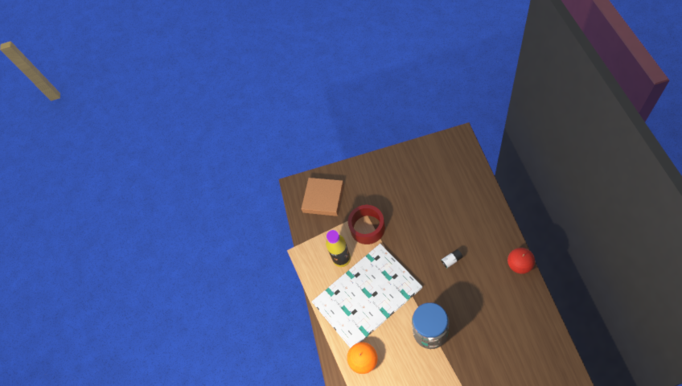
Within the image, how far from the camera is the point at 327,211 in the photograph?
1.473 meters

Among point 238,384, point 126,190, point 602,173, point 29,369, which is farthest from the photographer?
point 126,190

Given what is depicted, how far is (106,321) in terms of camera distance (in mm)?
2315

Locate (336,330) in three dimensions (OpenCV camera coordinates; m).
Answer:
(-0.011, 0.341, 1.325)

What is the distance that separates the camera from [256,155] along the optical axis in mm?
2617

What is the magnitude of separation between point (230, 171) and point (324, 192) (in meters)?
1.201

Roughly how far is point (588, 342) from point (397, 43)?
183.9cm

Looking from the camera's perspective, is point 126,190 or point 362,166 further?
point 126,190

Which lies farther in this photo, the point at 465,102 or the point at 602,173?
the point at 465,102

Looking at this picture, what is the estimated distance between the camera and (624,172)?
1.044 meters

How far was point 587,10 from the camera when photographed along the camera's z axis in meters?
2.086

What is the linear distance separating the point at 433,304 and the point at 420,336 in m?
0.078

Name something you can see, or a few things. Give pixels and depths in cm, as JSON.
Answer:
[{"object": "book", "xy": [367, 295], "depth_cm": 135.5}, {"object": "bottle", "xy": [338, 248], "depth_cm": 131.7}, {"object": "box", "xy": [322, 196], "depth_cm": 149.7}]

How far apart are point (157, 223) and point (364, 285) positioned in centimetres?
147.8

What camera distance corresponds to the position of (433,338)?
1.192 meters

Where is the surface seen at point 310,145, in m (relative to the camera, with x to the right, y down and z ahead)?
(-0.147, -0.233, 2.598)

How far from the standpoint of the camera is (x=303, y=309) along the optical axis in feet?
7.247

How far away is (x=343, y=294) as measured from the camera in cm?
136.6
